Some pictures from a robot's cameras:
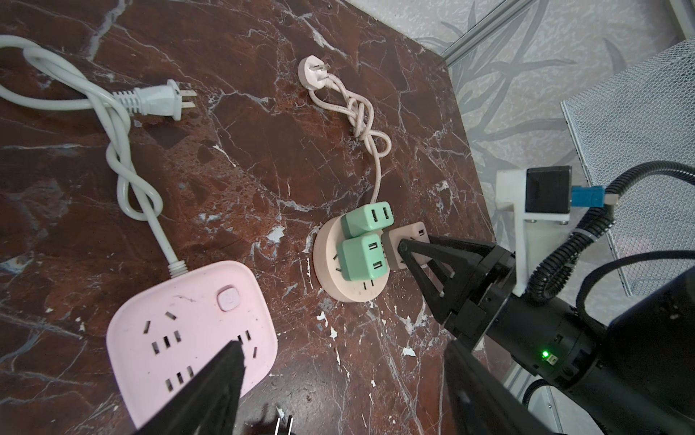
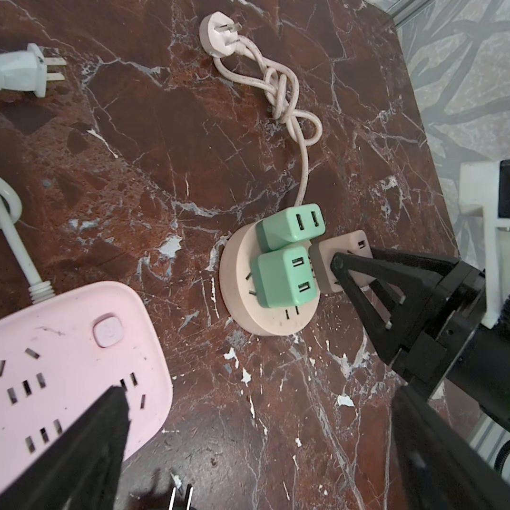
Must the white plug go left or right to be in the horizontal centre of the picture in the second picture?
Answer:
right
